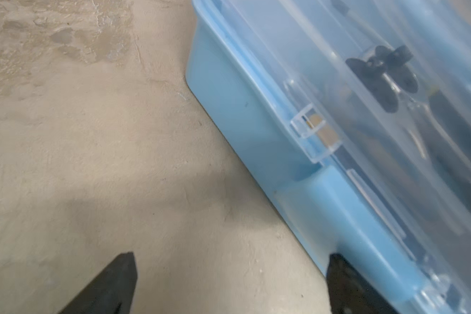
**Shift needed to aim at the latch at [316, 132], excluding any forward motion?
[1] 39 millimeters to the right / 41 millimeters up [2] 39 millimeters to the left / 41 millimeters up [3] 39 millimeters to the right / 41 millimeters down [4] 39 millimeters to the left / 41 millimeters down**
1

**Along the approach vector, what's the offset from the TCP to the latch at [316, 132]?
[1] 31 millimeters [2] 19 millimeters**
1

